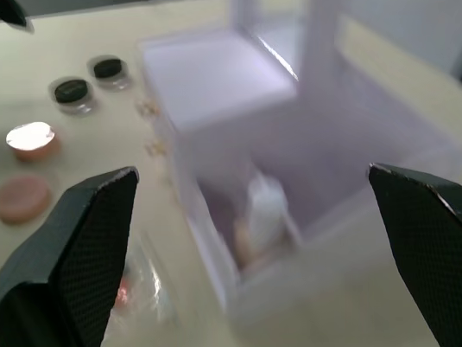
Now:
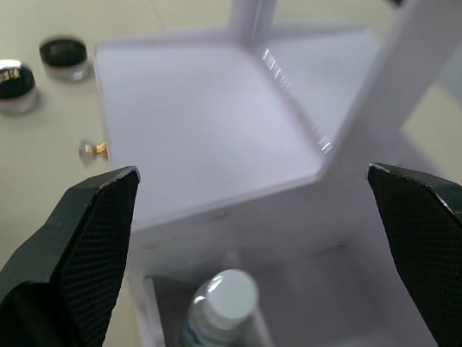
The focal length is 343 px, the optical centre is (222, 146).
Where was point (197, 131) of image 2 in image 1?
[216, 84]
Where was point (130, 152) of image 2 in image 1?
[175, 99]
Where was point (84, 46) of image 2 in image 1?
[122, 61]
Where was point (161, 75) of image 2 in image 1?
[188, 57]
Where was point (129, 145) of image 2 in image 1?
[174, 96]
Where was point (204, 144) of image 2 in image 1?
[222, 90]
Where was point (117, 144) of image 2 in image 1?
[165, 96]
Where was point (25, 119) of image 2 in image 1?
[87, 117]
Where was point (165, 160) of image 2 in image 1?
[198, 100]
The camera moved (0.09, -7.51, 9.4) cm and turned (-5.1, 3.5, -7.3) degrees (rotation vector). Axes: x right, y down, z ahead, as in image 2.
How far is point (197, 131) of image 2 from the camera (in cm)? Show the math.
In image 1: (216, 84)
Lens distortion: small
Corrected for the turn = (216, 84) rotated by (5.1, -3.5, 7.3) degrees = (205, 50)
Shift in y = 50 - 131 = -81 px
Pixels from centre = 50 - 146 = -96 px
Depth = (focal length × move down - pixels from centre × move ahead) / shift = (343 × (-7.51) - (-96) × 9.4) / (-81) = (-2575.93 - (-902.4)) / (-81) = -1673.53 / (-81) = 20.7 cm
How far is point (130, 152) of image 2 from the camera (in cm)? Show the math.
In image 1: (175, 99)
Lens distortion: small
Corrected for the turn = (175, 99) rotated by (5.1, -3.5, 7.3) degrees = (161, 60)
Shift in y = 60 - 152 = -92 px
Pixels from centre = 60 - 146 = -86 px
Depth = (focal length × move down - pixels from centre × move ahead) / shift = (343 × (-7.51) - (-86) × 9.4) / (-92) = (-2575.93 - (-808.4)) / (-92) = -1767.53 / (-92) = 19.2 cm
